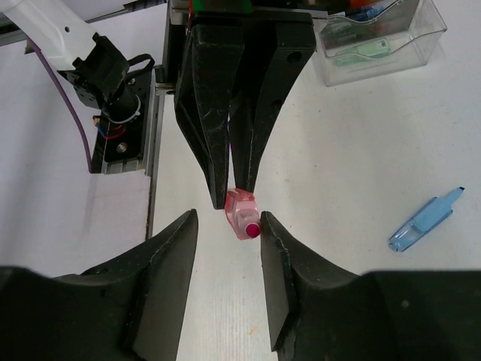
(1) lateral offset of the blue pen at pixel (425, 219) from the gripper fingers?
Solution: right 22.5 cm
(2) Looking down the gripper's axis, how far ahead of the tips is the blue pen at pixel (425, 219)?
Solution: 10.7 cm
